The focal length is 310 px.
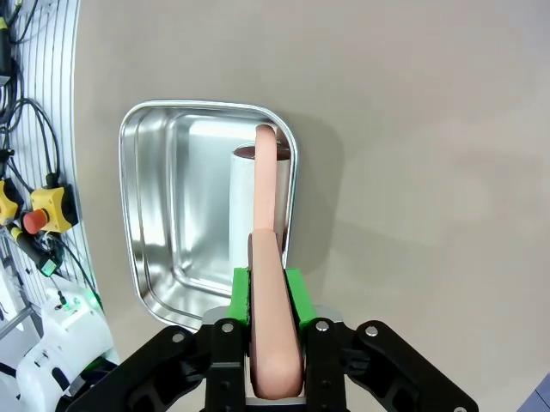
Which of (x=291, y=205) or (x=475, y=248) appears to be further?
(x=475, y=248)

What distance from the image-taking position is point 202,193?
264mm

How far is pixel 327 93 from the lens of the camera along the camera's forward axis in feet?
0.70

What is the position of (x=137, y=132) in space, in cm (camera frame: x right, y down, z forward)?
(-10.2, -5.8, 21.1)

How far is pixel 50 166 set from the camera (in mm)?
476

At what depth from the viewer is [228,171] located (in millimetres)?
252

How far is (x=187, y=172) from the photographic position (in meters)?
0.26

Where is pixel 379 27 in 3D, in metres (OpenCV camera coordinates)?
(0.073, -0.130, 0.186)

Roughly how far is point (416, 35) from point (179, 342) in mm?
231

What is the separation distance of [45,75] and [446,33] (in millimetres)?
620

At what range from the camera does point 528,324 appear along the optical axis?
0.755 ft

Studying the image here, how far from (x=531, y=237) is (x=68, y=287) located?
0.80 meters

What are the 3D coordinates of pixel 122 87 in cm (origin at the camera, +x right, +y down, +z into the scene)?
(-14.1, -11.4, 24.7)

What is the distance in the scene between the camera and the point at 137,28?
0.738 ft

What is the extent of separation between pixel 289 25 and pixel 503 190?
208 mm

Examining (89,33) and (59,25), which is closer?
(89,33)

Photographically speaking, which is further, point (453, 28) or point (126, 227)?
point (126, 227)

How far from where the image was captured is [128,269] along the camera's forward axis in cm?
32.0

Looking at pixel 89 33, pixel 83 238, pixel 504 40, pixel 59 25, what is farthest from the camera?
pixel 83 238

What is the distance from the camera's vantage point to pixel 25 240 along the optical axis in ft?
1.74

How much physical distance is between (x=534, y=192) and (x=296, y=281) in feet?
0.71

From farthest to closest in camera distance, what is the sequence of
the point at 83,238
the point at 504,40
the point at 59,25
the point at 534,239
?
the point at 83,238 > the point at 59,25 > the point at 534,239 > the point at 504,40

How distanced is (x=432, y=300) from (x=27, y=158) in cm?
73.8
